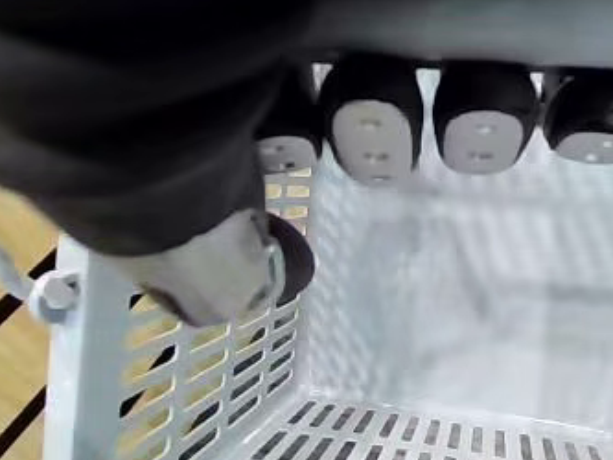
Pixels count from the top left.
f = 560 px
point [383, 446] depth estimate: 12.4 inches
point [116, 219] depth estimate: 2.8 inches
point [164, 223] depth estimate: 3.0 inches
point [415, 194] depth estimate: 14.0 inches
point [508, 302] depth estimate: 13.5 inches
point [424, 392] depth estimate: 14.2 inches
